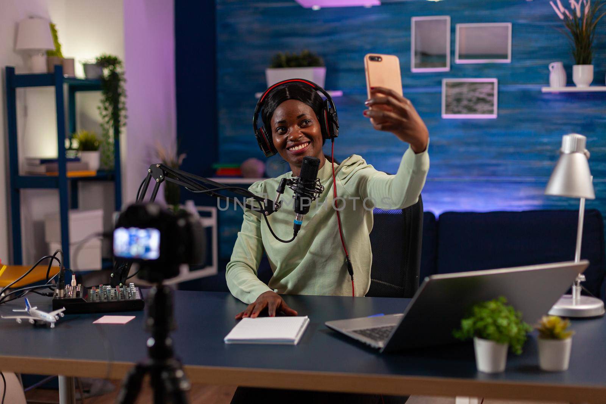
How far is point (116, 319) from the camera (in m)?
1.312
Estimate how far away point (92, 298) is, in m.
1.396
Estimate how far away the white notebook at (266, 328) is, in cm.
116.7
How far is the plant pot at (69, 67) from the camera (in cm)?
320.5
